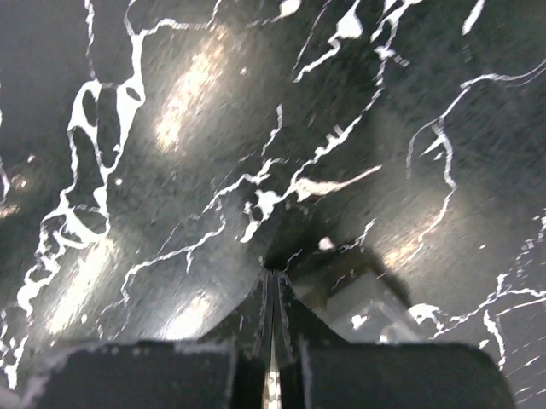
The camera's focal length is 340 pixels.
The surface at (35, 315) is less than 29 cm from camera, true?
Yes

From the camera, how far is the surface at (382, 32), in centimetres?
10.8

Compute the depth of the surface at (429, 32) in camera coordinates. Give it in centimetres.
10.7

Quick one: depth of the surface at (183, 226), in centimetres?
14.6

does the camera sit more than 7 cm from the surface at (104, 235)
Yes

